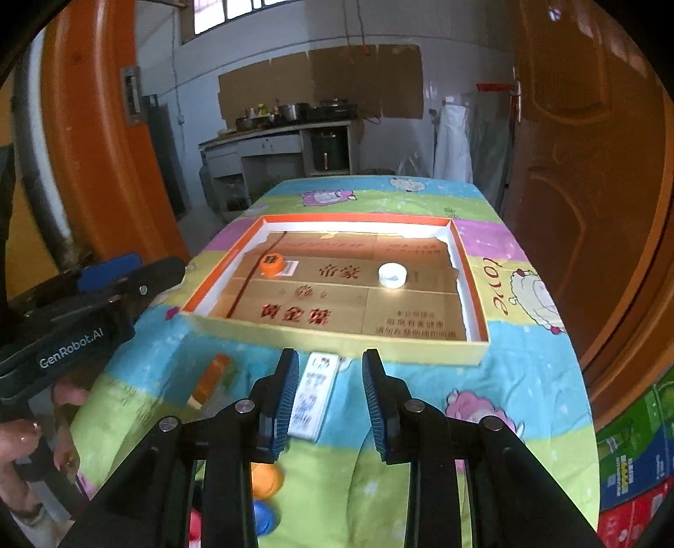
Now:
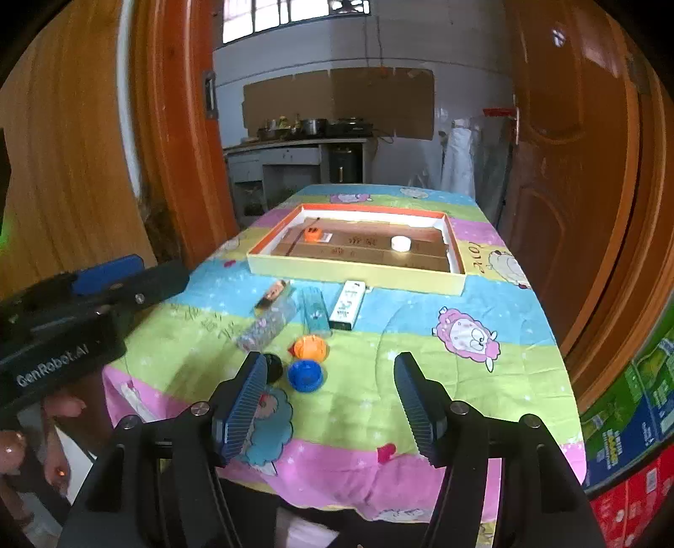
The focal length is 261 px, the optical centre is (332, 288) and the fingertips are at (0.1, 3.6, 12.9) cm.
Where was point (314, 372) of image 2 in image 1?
[260, 514]
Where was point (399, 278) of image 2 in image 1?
[387, 351]
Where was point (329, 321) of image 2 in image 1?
[283, 434]
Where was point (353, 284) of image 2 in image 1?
[320, 360]
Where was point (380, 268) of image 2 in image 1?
[360, 339]
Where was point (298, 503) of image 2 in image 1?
out of view
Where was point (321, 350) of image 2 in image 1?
[272, 480]
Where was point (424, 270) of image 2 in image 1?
[428, 341]
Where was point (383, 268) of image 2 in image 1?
[365, 339]
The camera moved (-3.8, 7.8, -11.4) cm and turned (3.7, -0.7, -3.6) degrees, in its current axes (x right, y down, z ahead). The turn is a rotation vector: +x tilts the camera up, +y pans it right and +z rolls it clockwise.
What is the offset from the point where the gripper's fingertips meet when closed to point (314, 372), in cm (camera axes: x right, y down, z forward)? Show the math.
In image 1: (260, 514)
Lens distortion: too large to triangulate
Depth: about 21.6 cm
Right of the camera: about -1.5 cm
Down from the camera: about 7.2 cm
Offset = (right, down, depth) - fingertips = (-1.5, 7.2, 21.6) - (0.1, 3.6, 12.9) = (-1.6, 3.6, 8.7) cm
Between the fingers? no
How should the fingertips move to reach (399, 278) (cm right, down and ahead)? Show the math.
In image 1: (387, 351)
Lens distortion: small
With the camera's turn undone = (387, 351) rotated by (-3.7, 0.7, 3.6) degrees = (387, 373)
Shift in y = 373 - 278 = 95 px
Pixels from centre = 373 - 288 = 85 px
Depth = (focal length * move down - pixels from centre * move ahead) / shift = (261 * 7.8 - 85 * (-11.4)) / 95 = (2035.8 - (-969)) / 95 = 3004.8 / 95 = 31.6 cm
Right of the camera: about 8.3 cm
Down from the camera: about -1.3 cm
Offset = (right, down, depth) - fingertips = (8.3, -1.3, 31.6) - (0.1, 3.6, 12.9) = (8.2, -4.9, 18.7) cm
Between the fingers? no
